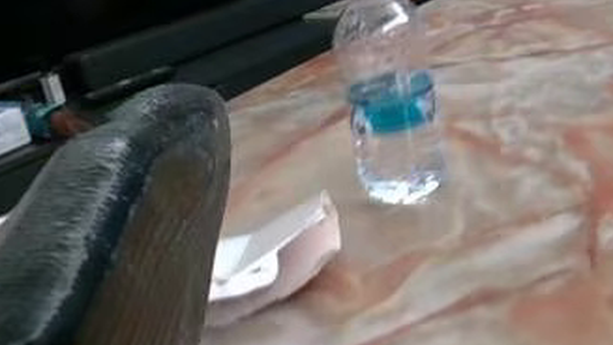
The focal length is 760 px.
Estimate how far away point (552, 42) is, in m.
0.72
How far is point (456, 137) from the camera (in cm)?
52.8
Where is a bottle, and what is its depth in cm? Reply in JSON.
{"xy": [379, 32], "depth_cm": 41.3}
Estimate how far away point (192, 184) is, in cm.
7.9
